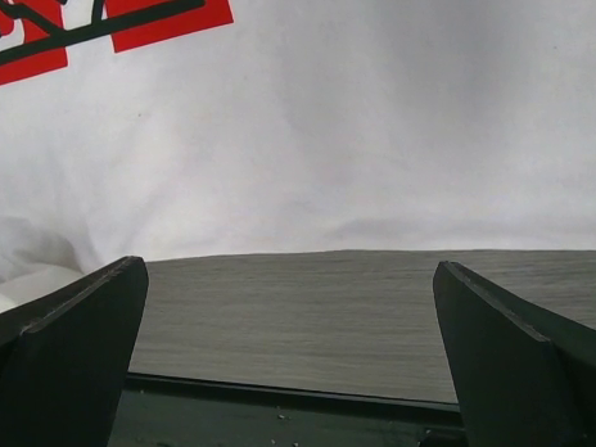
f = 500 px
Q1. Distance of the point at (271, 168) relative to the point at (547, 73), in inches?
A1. 4.9 inches

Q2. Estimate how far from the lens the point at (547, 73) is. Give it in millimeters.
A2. 179 millimeters

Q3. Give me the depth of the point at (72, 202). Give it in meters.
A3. 0.308 meters

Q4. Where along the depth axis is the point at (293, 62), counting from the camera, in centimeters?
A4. 21.1 centimeters

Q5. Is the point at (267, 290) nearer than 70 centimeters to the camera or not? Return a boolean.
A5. true

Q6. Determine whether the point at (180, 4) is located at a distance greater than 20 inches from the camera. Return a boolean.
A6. false

